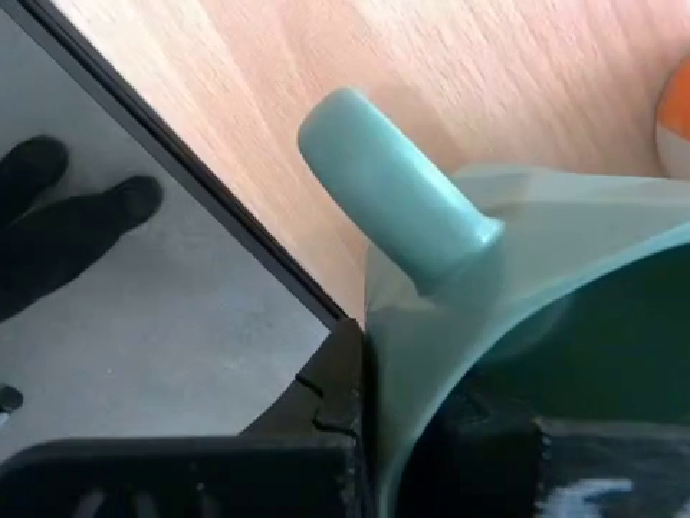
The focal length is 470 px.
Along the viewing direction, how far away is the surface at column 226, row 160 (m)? 0.163 m
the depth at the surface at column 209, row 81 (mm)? 153 mm
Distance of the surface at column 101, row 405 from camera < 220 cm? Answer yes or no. yes
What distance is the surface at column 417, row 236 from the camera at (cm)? 7.2 cm
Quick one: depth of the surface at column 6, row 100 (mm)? 910 mm
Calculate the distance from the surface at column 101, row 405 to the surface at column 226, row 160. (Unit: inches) 51.0 in
